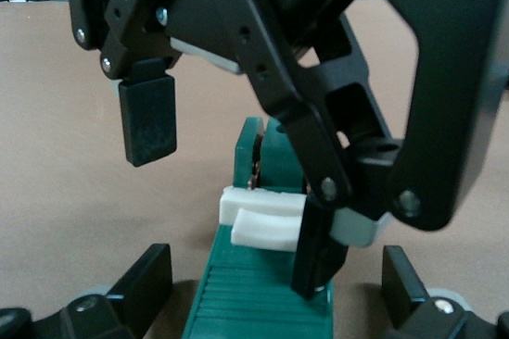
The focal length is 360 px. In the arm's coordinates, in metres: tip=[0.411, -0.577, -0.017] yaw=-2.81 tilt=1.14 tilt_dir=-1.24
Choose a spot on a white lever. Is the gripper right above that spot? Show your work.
White lever: at (263, 216)
Spot straight below the gripper: (277, 266)
Offset right in the picture ≈ -0.001 m
Offset up in the picture ≈ -0.021 m (measured in the arm's xy plane; from this camera angle, the point appears above the landing spot)
Picture right, in the arm's axes = (cos(yaw), sin(yaw)) = (cos(-2.81), sin(-2.81)) = (-0.946, -0.326)
Picture up, in the arm's axes = (-sin(yaw), cos(yaw)) = (0.326, -0.946)
Move = offset right × picture right + offset up × picture up = -0.001 × (-0.946, -0.326) + (-0.021) × (0.326, -0.946) = (-0.006, 0.020) m
New position = tip + move = (0.411, -0.577) + (-0.006, 0.020) = (0.405, -0.557) m
Length of the move = √((-0.006)² + 0.020²) = 0.021 m
Lined up (within 0.02 m)? 0.021 ≥ 0.02, so no
